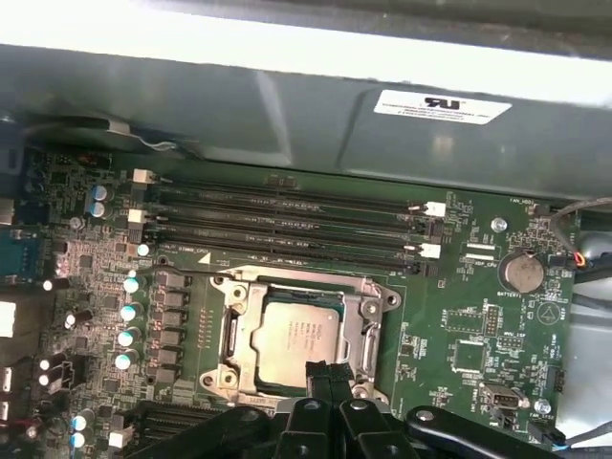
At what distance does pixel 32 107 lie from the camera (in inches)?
5.68

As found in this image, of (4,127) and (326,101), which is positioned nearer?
(326,101)

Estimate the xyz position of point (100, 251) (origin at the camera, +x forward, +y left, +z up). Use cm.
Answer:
(21.1, 11.5, -1.0)

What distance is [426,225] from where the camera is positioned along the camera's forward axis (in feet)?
0.634

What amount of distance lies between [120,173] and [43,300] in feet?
0.264

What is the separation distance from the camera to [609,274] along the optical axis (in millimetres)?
213

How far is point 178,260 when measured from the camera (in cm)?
21.0

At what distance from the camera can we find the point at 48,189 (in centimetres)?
21.2

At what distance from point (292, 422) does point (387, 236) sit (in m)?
0.125

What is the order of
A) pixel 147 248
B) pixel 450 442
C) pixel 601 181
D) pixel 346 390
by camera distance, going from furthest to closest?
pixel 147 248 > pixel 601 181 > pixel 346 390 > pixel 450 442

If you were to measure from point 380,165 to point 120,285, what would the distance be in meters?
0.156

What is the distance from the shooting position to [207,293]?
21.0 centimetres

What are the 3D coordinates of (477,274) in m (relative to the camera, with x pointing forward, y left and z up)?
(0.206, -0.094, -0.022)

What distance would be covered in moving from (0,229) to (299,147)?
0.558ft

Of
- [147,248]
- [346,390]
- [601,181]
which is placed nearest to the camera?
[346,390]

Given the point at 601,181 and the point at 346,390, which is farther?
the point at 601,181

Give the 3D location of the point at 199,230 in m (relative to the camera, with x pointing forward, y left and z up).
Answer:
(0.209, 0.059, 0.002)

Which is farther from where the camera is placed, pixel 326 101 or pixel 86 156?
pixel 86 156

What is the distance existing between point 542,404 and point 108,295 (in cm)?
24.8

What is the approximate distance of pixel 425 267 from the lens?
206mm

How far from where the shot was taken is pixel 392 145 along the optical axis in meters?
0.139

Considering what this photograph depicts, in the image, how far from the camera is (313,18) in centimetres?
5.6

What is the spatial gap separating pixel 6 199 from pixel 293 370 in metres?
0.169
